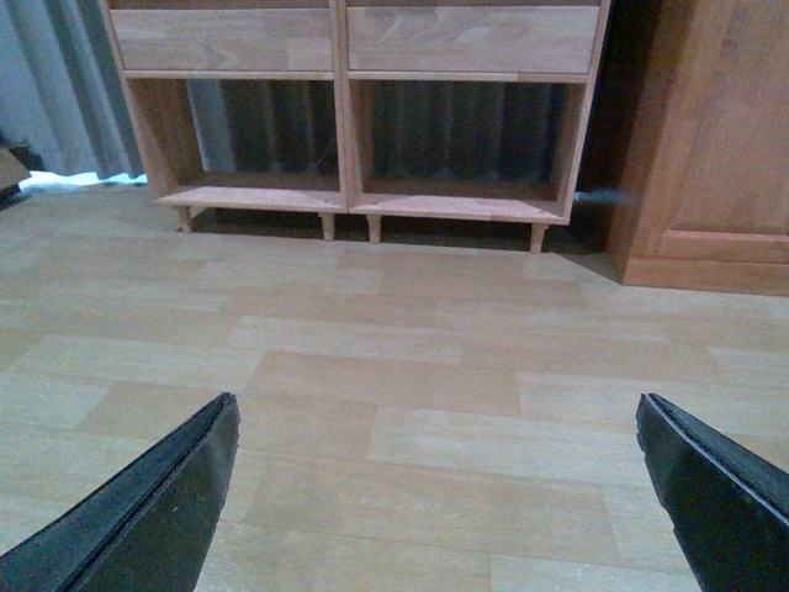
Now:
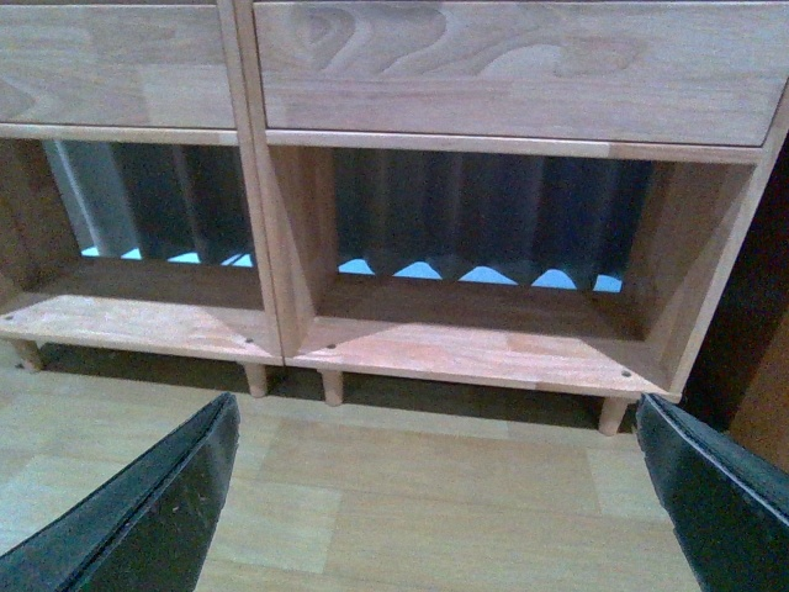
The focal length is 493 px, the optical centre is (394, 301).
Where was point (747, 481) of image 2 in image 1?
on the gripper
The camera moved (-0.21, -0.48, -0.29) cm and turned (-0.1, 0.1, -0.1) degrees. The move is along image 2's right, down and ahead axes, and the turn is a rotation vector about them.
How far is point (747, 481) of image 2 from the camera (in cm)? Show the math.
Match in image 1: it moves with the camera, so can't triangulate
Estimated depth ~ 7.4 cm
